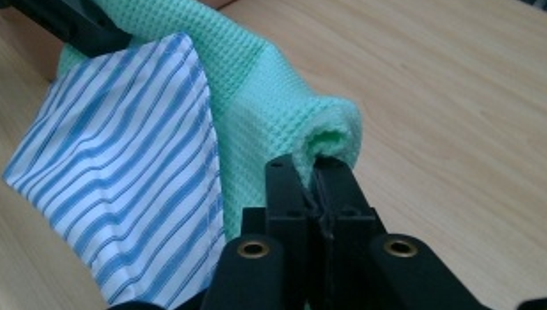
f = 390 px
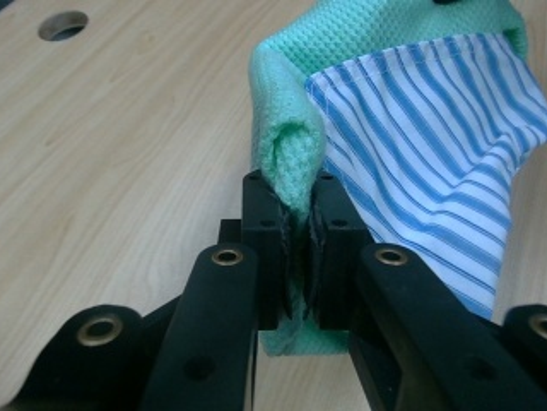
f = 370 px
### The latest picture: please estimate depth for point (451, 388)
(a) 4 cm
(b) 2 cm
(a)

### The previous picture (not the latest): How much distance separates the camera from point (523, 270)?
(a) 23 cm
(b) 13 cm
(a)

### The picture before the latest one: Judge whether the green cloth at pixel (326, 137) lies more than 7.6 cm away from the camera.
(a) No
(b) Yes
(b)

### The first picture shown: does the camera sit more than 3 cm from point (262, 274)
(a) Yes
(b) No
(a)

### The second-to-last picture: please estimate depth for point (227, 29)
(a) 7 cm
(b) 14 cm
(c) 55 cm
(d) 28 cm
(b)

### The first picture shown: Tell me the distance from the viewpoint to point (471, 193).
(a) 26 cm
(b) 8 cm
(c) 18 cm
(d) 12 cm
(a)

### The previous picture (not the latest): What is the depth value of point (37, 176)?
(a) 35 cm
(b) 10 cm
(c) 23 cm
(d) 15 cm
(d)

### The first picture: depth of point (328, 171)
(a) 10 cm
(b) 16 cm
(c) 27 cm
(a)

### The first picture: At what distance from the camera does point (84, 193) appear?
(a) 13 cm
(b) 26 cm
(a)

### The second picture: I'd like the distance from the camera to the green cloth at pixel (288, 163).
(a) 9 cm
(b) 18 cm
(a)

